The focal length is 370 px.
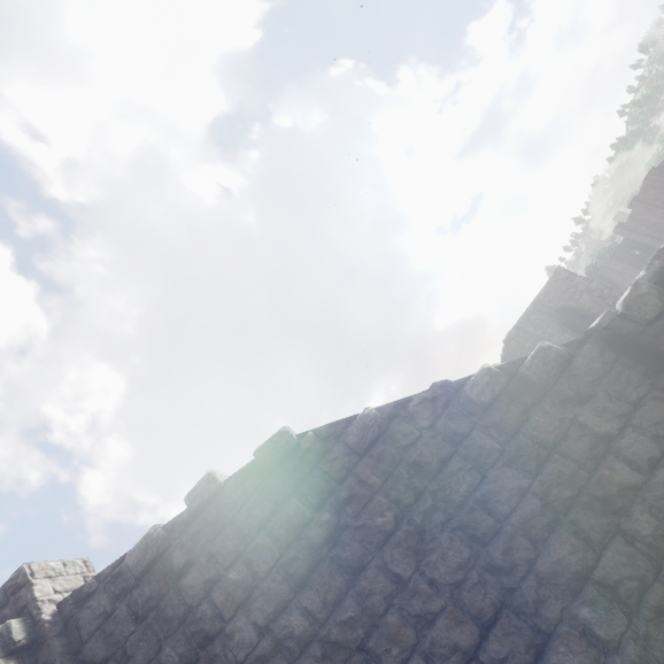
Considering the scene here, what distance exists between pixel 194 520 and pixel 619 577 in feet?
18.4

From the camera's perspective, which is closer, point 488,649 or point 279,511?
point 488,649

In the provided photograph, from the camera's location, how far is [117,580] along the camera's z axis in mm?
5533

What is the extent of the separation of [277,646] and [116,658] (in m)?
2.42

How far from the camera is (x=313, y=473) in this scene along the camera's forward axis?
18.0 ft

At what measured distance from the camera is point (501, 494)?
470 centimetres

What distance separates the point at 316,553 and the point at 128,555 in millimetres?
3073

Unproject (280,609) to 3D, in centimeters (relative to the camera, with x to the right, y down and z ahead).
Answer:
(-67, 366, 473)

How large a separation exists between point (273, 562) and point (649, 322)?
19.3 feet

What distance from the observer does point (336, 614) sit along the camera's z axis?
4536mm

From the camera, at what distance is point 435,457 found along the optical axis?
5140mm

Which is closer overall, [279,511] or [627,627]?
[627,627]

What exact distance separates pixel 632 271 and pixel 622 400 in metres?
69.9

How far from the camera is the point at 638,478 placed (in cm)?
442

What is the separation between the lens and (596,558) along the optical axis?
4.14 metres

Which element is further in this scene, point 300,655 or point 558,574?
point 300,655

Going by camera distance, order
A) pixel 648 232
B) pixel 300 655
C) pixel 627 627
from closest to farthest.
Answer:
pixel 627 627, pixel 300 655, pixel 648 232

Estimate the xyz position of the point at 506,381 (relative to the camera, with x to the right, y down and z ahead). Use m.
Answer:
(2.56, 0.75, 5.36)

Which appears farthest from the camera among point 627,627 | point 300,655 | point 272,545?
point 272,545

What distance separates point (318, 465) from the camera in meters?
5.52

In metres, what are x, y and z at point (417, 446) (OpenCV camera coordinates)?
(1.25, 1.68, 5.29)

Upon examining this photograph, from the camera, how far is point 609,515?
431cm

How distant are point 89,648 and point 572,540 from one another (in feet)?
22.1
